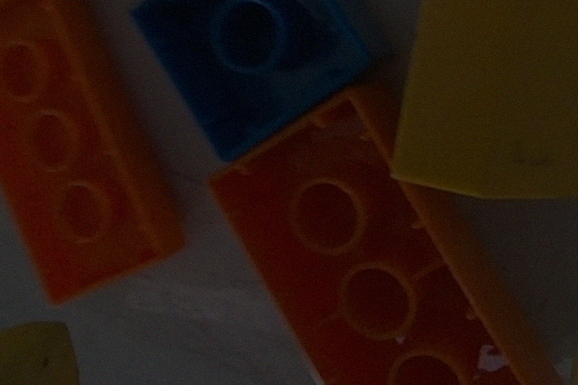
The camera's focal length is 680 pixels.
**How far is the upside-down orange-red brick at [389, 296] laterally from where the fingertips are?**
Best guess: 12 millimetres right.

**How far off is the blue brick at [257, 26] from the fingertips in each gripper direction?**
Should be 11 millimetres left, 33 millimetres up and 42 millimetres forward.

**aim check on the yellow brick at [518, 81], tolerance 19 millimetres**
no

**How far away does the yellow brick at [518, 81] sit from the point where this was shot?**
I'd estimate 92 millimetres.

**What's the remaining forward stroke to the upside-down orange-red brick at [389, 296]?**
Around 20 millimetres forward.

